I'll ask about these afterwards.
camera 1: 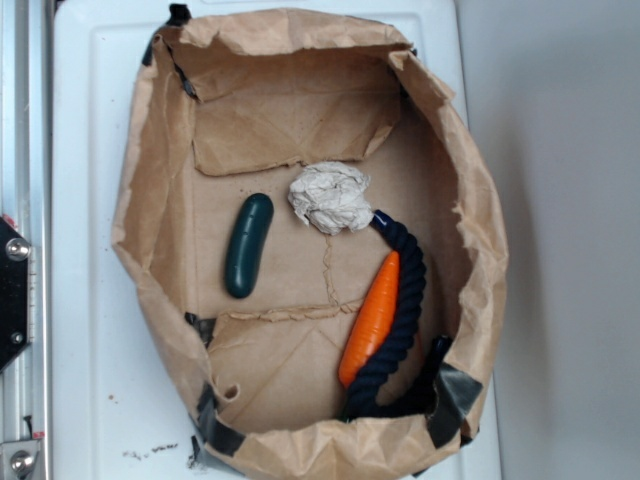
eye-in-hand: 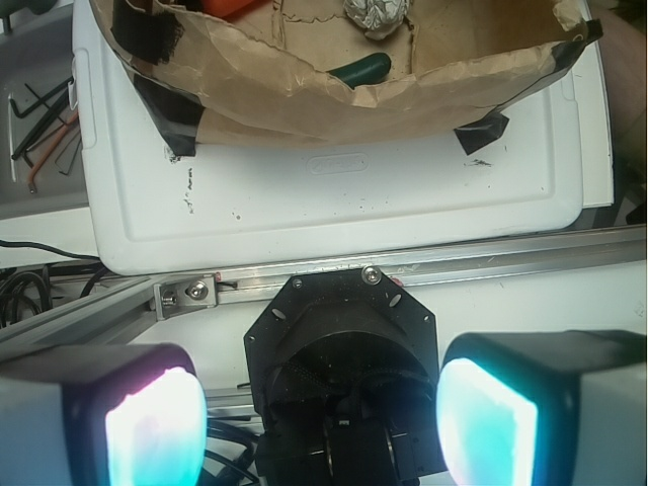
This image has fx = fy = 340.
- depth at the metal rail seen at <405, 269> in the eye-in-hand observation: 28.6 cm
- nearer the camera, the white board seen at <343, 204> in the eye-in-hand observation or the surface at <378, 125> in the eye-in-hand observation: the surface at <378, 125> in the eye-in-hand observation
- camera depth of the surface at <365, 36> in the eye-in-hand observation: 26.1 cm
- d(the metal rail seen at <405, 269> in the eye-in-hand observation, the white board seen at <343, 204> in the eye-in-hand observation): 7.7 cm
